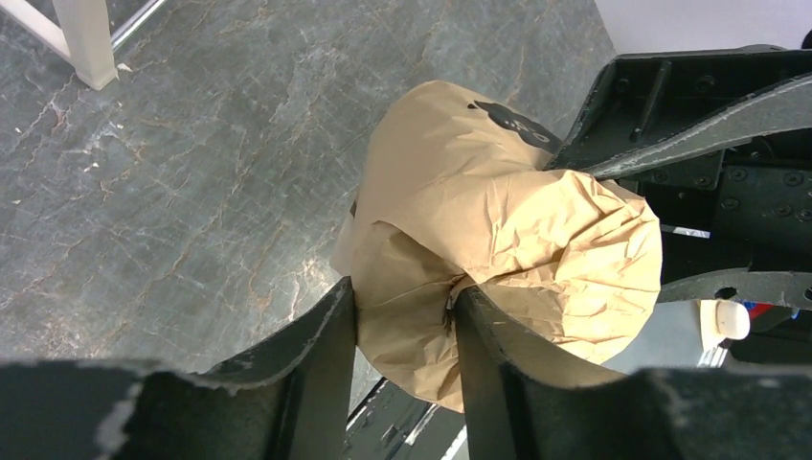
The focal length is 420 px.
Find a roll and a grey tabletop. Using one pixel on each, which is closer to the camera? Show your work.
Roll: at (499, 219), depth ≈ 12.1 cm
Grey tabletop: at (191, 173), depth ≈ 31.3 cm
Comparison: 12.1 < 31.3
Closer: roll
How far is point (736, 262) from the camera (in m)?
0.18
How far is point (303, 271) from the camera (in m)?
0.36
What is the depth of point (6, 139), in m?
0.26
